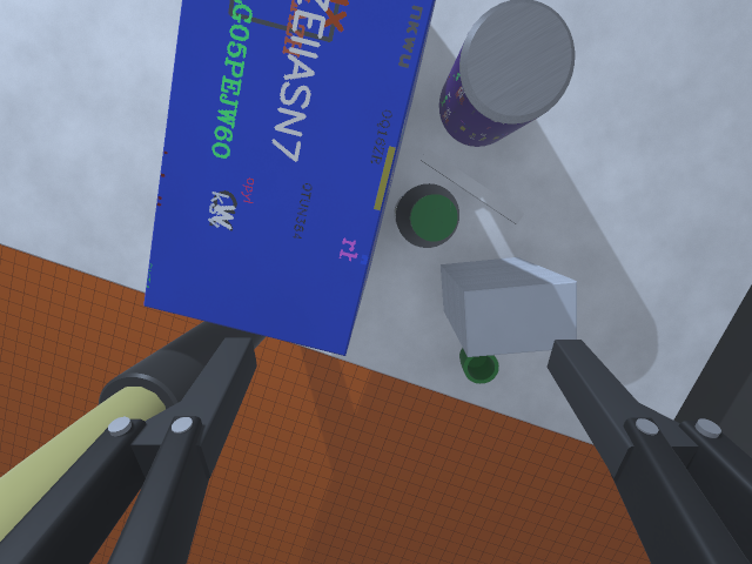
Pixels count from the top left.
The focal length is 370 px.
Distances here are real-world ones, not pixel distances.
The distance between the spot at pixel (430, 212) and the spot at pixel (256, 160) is 12 centimetres.
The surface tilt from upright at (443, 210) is 90°.
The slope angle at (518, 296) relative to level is 0°.
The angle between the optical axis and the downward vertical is 12°.
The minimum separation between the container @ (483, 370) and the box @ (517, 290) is 4 centimetres.
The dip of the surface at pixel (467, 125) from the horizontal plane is 90°.
